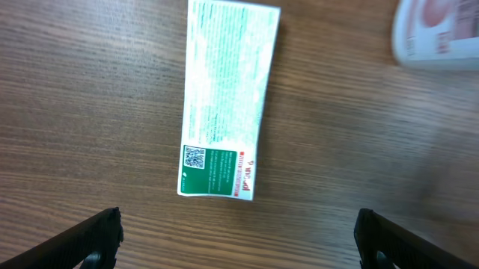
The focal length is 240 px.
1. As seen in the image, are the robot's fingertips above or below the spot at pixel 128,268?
The robot's fingertips appear above the spot at pixel 128,268 in the image.
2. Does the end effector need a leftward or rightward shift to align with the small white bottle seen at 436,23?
I'd say right.
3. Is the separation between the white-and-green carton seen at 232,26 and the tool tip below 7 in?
Yes.
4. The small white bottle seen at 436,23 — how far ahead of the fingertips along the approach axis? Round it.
Approximately 6 cm.
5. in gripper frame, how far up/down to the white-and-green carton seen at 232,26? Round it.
The gripper should go 7 cm up.
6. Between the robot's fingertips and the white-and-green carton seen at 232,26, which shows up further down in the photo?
The robot's fingertips are further down in the photo.
